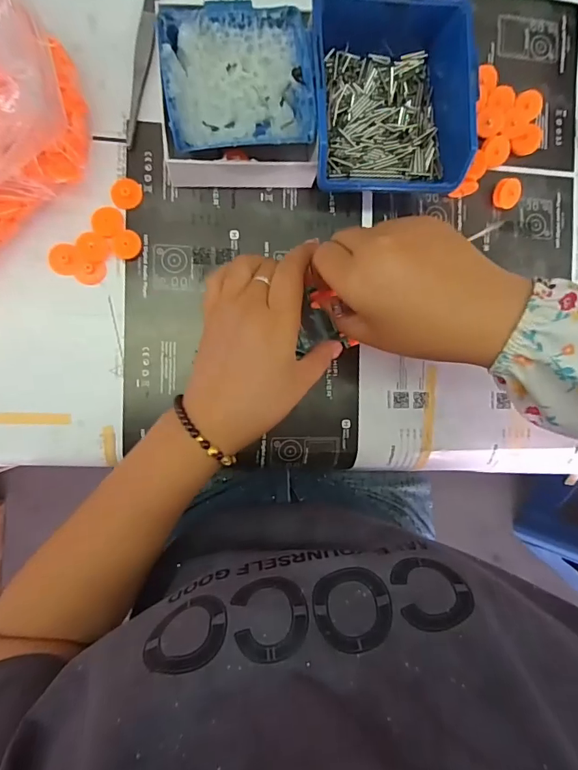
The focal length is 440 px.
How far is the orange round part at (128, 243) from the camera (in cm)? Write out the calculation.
Endpoints: (110, 244), (142, 244)
True span ≈ 2.3 cm
Span in pixels = 142 - 110 = 32 px
Depth = focal length × true span / span in pixels = 440 × 2.3 / 32 = 31.6 cm
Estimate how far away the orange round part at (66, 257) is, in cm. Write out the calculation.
Endpoints: (64, 243), (64, 276)
True span ≈ 2.4 cm
Span in pixels = 276 - 243 = 33 px
Depth = focal length × true span / span in pixels = 440 × 2.4 / 33 = 32.0 cm
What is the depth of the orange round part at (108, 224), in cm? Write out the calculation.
Endpoints: (90, 222), (124, 222)
True span ≈ 2.5 cm
Span in pixels = 124 - 90 = 34 px
Depth = focal length × true span / span in pixels = 440 × 2.5 / 34 = 32.4 cm
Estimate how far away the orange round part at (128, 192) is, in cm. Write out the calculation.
Endpoints: (126, 177), (126, 211)
True span ≈ 2.5 cm
Span in pixels = 211 - 177 = 34 px
Depth = focal length × true span / span in pixels = 440 × 2.5 / 34 = 32.4 cm
